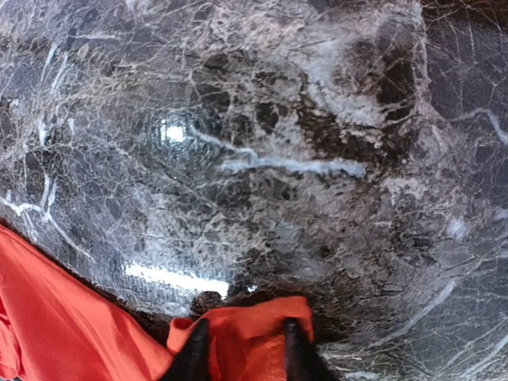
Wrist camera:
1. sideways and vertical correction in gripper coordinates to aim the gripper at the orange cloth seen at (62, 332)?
Go 121 mm left and 53 mm down.
